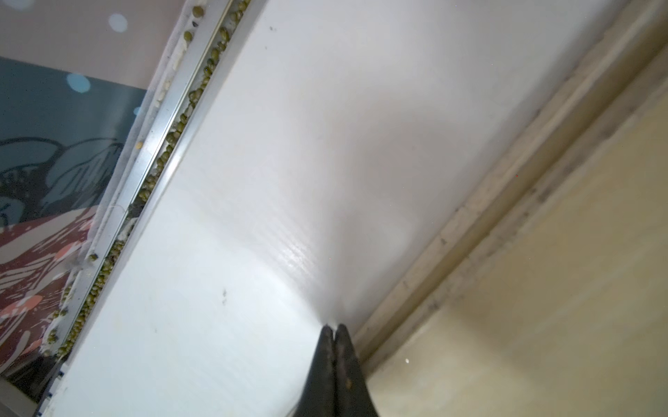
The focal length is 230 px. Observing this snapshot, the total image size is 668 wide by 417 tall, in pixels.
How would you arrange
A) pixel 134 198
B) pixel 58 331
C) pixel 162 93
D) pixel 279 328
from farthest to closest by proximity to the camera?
pixel 58 331 → pixel 134 198 → pixel 162 93 → pixel 279 328

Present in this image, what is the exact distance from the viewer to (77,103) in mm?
113

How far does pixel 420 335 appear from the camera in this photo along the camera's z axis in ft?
0.289

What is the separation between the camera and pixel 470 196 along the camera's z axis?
80mm

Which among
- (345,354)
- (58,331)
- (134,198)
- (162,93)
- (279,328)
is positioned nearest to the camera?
(345,354)

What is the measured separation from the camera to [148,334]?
12.0cm

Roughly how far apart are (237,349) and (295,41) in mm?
125

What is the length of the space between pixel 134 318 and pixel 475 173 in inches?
6.53

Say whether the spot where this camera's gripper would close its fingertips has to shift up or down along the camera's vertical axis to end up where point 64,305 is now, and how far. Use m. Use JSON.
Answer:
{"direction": "down", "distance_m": 0.028}

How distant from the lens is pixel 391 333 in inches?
3.67

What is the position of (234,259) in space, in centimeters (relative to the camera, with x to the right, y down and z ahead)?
(-4.2, 2.2, 10.1)

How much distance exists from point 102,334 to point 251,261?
0.102 meters

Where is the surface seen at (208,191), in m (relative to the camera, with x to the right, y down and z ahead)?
(-0.050, -0.005, 0.095)

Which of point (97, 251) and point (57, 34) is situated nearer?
point (57, 34)

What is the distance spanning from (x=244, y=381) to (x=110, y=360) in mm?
80

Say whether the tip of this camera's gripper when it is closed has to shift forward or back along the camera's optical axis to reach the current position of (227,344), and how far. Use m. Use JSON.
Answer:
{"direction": "forward", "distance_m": 0.017}

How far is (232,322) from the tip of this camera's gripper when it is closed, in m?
0.049

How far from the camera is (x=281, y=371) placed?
111 mm

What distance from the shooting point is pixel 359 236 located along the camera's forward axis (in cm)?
8.9

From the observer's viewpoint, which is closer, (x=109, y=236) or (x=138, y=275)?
(x=138, y=275)

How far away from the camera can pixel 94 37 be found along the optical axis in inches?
4.04

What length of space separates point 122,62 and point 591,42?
0.614 feet

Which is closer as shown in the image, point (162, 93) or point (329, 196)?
point (329, 196)

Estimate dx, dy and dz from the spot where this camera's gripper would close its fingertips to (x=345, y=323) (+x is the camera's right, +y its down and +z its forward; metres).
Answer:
(0.005, -0.003, 0.004)

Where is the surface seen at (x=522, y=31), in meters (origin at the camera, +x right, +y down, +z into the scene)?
(0.054, -0.046, 0.067)

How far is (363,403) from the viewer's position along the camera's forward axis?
0.199 feet

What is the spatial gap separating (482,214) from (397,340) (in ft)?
0.178
